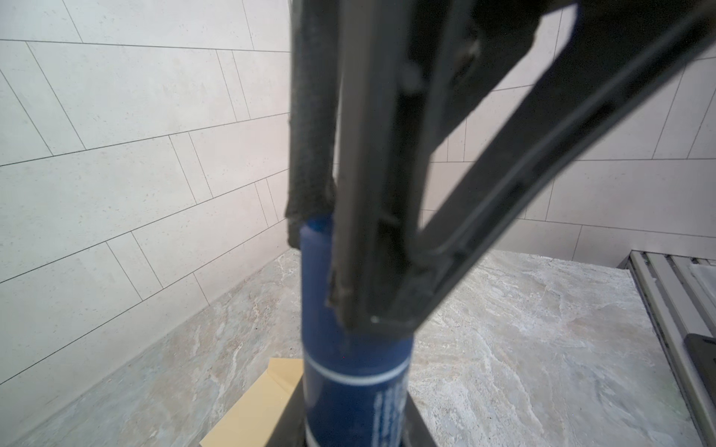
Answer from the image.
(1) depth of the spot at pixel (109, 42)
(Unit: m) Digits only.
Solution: 0.398
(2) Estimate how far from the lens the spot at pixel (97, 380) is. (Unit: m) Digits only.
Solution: 0.440
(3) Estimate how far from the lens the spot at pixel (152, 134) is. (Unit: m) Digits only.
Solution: 0.459
